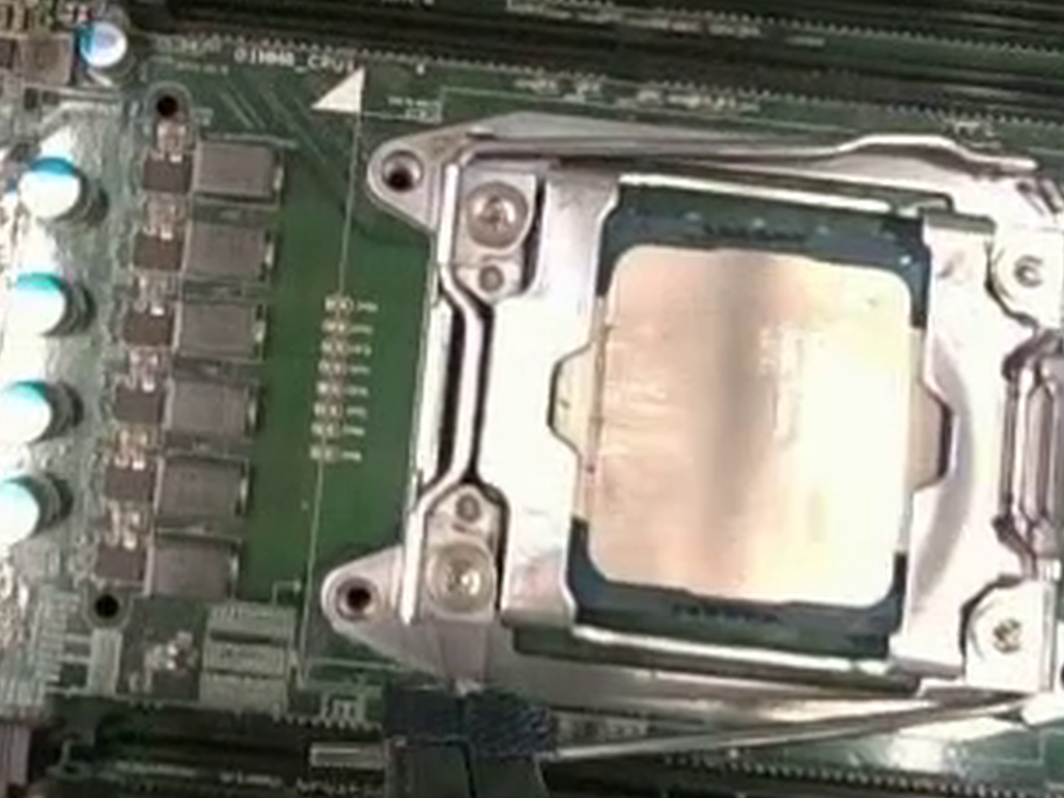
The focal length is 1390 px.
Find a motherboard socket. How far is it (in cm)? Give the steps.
Position in the image: (467, 414)
Edge pixels: (712, 748), (747, 140)
Size in pixels = √((747 − 712)² + (748 − 140)²) = 609 px
True size ≈ 7.9 cm
Distance from the camera = focal length × true size / size in pixels = 1390 × 7.9 / 609 = 18.0 cm
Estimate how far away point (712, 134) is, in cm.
18.6
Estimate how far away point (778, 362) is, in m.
0.177
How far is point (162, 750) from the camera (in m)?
0.176
